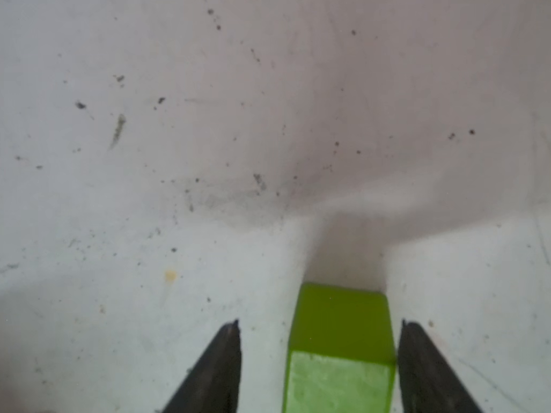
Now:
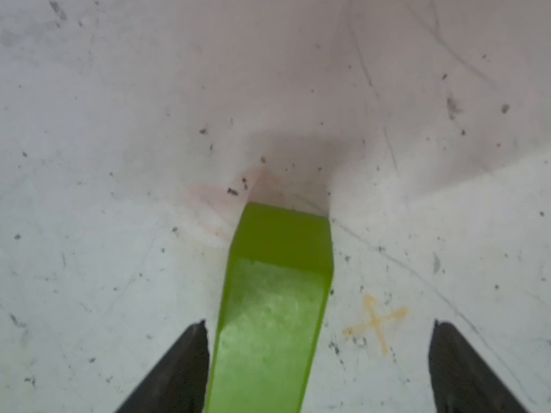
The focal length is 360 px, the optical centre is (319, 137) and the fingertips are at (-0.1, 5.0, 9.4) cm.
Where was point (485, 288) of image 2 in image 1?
out of view
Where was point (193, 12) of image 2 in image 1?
[382, 189]
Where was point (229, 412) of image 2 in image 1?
out of view
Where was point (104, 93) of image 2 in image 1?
[289, 253]
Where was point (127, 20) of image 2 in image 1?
[320, 192]
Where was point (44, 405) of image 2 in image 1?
out of view
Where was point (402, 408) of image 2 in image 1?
out of view
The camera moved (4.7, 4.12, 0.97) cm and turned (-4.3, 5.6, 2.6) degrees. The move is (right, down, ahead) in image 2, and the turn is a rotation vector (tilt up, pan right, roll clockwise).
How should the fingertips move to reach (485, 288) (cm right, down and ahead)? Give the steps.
Same point in image 1: out of view, so can't triangulate
Depth ≈ 13.5 cm
Right of the camera ≈ 6.2 cm
Down from the camera ≈ 5.3 cm
Offset = (right, down, depth) − fingertips = (6.2, 5.3, 13.5) − (-0.1, 5.0, 9.4) = (6.3, 0.3, 4.1) cm
Between the fingers? no
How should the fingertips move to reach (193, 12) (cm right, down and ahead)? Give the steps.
Same point in image 1: (382, 189)
Lens distortion: small
With the camera's turn undone = (382, 189) rotated by (4.3, -5.6, -2.6) degrees = (348, 159)
Parallax in x = 348 − 193 = 155 px
Pixels from centre = 348 − 319 = 29 px
Depth = (focal length × move right − pixels from centre × move ahead) / parallax = (360 × 4.7 − 29 × 0.97) / 155 = (1692 − 28.13) / 155 = 1663.87 / 155 = 10.7 cm
Right of the camera ≈ -3.8 cm
Down from the camera ≈ -3.5 cm
Offset = (right, down, depth) − fingertips = (-3.8, -3.5, 10.7) − (-0.1, 5.0, 9.4) = (-3.7, -8.5, 1.3) cm
Between the fingers? no
